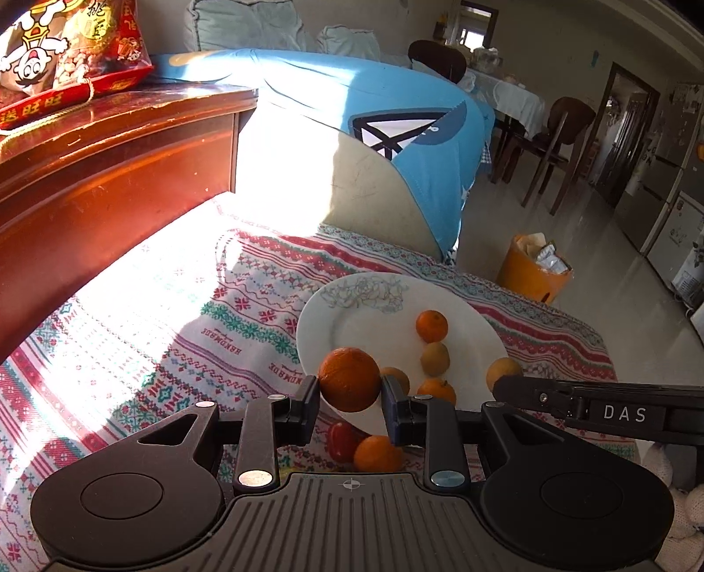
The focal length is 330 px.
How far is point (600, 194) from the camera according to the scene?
3627mm

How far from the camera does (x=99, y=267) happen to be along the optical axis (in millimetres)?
262

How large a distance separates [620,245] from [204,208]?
3.301 meters

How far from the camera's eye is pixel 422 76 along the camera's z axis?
12.06 inches

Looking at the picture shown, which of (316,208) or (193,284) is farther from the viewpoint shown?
(316,208)

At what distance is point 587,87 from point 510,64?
1076 millimetres

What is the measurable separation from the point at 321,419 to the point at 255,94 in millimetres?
402

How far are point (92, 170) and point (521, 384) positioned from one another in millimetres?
380

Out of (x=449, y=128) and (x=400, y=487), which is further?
(x=449, y=128)

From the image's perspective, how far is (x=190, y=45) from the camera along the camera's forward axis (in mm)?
420

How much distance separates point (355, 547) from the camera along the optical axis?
4.3cm

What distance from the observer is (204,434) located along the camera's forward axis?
0.075 meters

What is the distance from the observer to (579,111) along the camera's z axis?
1346mm

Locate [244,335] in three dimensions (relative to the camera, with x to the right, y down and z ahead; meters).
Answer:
(-0.094, 0.027, 0.272)

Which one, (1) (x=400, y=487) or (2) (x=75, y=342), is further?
(2) (x=75, y=342)

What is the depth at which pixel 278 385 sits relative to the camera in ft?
0.804

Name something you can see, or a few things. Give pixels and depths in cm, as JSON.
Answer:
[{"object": "orange", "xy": [349, 379], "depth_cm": 13.0}]

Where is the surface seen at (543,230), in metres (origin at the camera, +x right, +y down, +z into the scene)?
(1.156, -0.447, 1.722)
